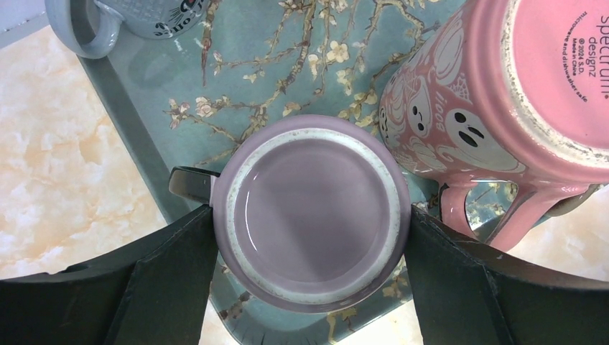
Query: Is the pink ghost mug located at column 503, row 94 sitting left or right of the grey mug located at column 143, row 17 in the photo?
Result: Right
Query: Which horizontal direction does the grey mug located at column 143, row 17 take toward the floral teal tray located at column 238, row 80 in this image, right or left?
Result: Right
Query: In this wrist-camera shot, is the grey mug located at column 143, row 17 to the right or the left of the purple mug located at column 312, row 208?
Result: Left
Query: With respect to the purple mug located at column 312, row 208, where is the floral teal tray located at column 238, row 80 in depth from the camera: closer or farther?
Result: Farther
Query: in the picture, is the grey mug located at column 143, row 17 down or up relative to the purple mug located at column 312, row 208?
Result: Up
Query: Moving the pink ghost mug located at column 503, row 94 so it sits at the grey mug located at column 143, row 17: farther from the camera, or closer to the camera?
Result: Farther
